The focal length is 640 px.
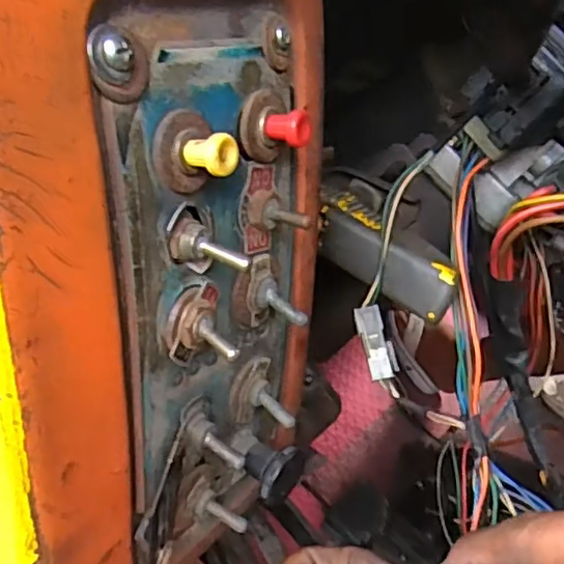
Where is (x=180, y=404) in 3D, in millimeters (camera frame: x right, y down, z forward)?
(-37, 45, 236)

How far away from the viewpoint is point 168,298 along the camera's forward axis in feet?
0.702

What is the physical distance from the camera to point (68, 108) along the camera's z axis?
0.544 feet

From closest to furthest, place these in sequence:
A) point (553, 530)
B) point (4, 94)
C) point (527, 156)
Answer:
point (4, 94) → point (553, 530) → point (527, 156)

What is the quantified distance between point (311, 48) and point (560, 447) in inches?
41.86

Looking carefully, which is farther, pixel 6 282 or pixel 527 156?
pixel 527 156

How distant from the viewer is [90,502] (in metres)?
0.207

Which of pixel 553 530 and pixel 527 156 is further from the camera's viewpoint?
pixel 527 156

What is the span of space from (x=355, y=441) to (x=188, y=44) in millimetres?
872

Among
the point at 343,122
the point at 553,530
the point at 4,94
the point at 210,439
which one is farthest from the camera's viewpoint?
the point at 343,122

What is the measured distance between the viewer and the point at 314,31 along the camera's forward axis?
25.1 centimetres

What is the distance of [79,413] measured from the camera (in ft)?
0.626

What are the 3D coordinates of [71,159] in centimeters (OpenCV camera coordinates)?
(-5.5, -3.2, 16.9)

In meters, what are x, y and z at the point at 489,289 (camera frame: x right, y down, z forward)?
(0.113, 0.004, 0.349)

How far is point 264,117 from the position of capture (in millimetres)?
229

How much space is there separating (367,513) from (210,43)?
0.585 metres

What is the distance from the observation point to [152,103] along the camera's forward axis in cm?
19.2

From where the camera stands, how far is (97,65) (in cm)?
17.2

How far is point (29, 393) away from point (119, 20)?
106 millimetres

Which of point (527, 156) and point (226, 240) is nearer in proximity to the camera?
point (226, 240)

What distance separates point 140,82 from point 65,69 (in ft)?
0.089

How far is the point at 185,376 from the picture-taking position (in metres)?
0.235

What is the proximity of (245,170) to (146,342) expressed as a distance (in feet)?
0.235
